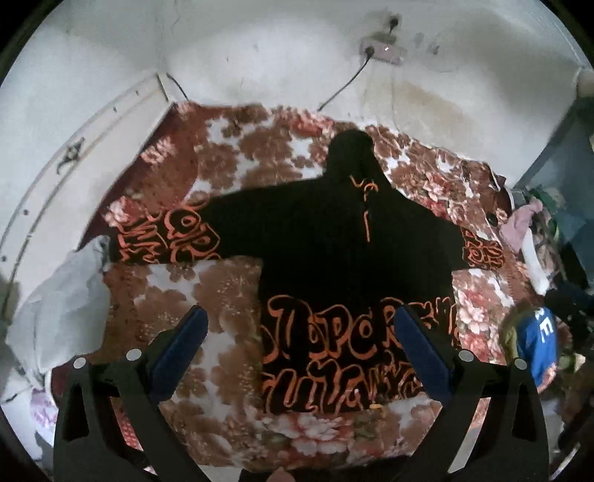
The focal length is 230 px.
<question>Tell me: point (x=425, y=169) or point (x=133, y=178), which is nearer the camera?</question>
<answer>That's point (x=133, y=178).</answer>
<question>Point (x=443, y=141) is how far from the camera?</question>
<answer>Its depth is about 929 millimeters.</answer>
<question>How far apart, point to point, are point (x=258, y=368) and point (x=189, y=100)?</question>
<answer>Best guess: 1110 millimeters.</answer>
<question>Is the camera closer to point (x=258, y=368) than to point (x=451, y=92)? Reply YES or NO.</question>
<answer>YES</answer>
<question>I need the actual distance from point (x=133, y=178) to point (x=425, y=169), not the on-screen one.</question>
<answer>My estimate is 1189 millimeters.</answer>
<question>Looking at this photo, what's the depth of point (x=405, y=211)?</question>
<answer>738 millimeters.</answer>
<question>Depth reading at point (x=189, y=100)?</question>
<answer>Estimated at 823 millimeters.</answer>
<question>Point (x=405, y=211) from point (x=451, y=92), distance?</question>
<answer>About 663 millimeters.</answer>
